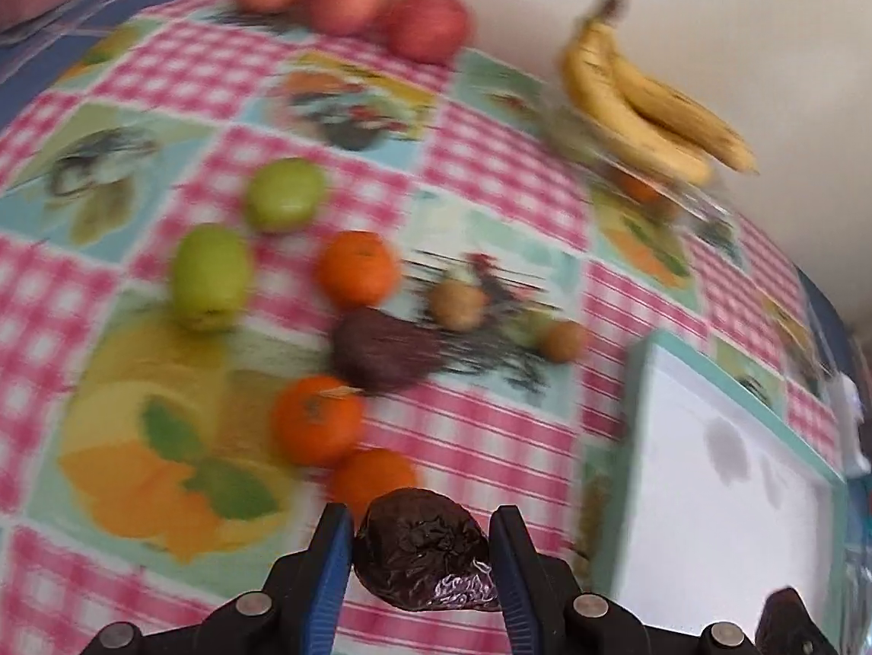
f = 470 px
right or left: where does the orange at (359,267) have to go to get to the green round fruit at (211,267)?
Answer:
left
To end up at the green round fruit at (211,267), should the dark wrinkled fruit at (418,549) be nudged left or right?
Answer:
left
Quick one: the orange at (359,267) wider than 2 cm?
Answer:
yes
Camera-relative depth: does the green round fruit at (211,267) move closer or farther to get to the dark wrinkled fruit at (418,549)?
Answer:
closer
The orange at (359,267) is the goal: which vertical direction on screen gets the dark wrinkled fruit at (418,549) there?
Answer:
up
